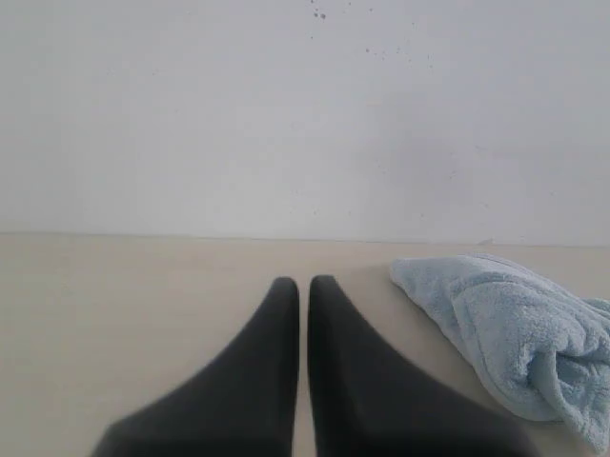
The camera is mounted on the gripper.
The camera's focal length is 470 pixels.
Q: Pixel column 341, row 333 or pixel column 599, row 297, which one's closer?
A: Pixel column 341, row 333
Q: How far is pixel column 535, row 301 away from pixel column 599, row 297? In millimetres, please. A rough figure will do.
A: 248 mm
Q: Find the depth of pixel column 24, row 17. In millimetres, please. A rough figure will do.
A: 555 mm
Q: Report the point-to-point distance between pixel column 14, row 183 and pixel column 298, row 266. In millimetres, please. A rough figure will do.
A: 397 mm
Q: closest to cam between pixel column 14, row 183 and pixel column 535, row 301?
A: Pixel column 535, row 301
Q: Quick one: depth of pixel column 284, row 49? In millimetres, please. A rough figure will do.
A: 590 mm
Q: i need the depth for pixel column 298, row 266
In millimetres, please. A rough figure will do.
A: 626 mm
